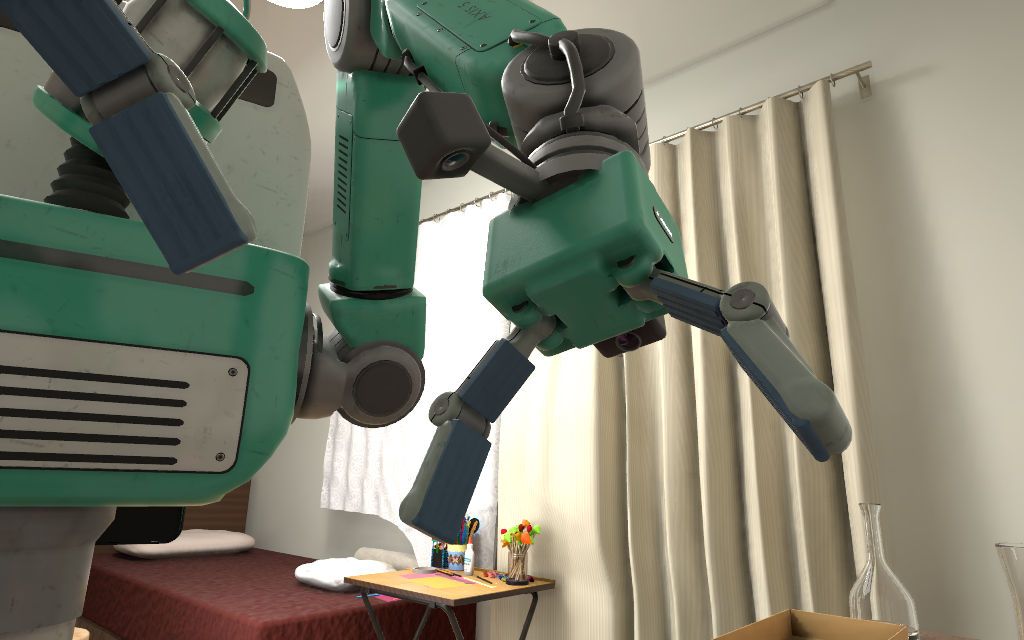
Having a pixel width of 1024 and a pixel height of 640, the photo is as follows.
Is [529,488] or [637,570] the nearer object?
[637,570]

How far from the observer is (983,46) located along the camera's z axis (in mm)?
1639

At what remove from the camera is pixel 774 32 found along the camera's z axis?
205.3 centimetres

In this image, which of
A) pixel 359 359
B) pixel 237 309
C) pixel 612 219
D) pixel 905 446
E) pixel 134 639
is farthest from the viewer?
pixel 134 639

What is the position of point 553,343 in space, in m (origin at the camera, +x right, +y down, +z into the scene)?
(0.018, 0.010, 0.260)

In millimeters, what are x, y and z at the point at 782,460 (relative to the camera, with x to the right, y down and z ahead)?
(722, 375, 1648)

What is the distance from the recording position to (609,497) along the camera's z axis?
1906 millimetres

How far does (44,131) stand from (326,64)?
70.20 inches

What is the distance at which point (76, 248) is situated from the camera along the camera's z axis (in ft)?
1.667

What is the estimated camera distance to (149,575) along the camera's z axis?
249.5cm

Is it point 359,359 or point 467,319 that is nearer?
point 359,359

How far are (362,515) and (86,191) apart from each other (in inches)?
105.25

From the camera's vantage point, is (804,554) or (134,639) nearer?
(804,554)

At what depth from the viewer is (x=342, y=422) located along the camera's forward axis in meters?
2.947

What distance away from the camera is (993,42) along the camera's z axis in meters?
1.626

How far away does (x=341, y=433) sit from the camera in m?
2.933

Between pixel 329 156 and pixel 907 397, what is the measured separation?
2.538 m

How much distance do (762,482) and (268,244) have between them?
1378 millimetres

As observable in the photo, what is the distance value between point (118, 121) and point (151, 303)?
1.407 ft

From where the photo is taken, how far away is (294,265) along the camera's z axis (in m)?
0.607

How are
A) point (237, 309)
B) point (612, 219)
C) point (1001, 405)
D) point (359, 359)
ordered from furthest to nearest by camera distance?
point (1001, 405)
point (359, 359)
point (237, 309)
point (612, 219)

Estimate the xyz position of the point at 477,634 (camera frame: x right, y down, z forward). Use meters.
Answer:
(-0.132, 1.207, 2.368)

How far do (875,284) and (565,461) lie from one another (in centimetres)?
103.0
